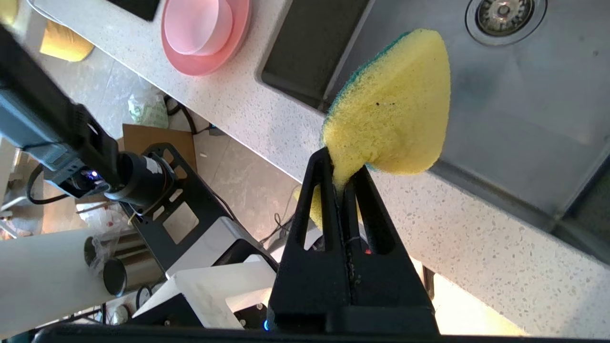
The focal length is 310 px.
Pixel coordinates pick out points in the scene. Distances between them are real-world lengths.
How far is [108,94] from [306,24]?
2.218 metres

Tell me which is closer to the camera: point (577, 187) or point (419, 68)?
point (419, 68)

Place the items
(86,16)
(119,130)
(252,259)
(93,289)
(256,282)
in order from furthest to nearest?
(119,130)
(93,289)
(86,16)
(252,259)
(256,282)

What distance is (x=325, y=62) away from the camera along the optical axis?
0.596 m

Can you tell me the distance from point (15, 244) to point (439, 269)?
2091 mm

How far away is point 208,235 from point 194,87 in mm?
269

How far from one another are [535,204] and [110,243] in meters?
1.985

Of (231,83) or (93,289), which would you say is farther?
(93,289)

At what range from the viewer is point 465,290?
349 mm

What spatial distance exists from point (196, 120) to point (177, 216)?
1.407 meters

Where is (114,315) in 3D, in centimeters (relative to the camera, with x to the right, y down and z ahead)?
(-131.1, 97.5, 207.7)

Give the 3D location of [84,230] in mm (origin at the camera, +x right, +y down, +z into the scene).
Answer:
(-1350, 347, 1845)

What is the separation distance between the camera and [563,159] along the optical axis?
1.573 ft

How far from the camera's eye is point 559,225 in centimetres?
46.1

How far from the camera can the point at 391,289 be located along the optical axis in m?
0.075

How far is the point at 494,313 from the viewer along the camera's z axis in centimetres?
33.5

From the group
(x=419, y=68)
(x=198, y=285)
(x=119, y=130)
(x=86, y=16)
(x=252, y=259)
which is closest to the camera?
(x=419, y=68)

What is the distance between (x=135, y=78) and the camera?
80.91 inches

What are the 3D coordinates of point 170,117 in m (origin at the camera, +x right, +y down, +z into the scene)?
(-0.860, -0.355, 1.934)

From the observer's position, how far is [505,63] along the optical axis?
52.2 cm

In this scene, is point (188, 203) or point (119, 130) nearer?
point (188, 203)

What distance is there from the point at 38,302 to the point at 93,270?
262 millimetres

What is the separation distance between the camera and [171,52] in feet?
1.786
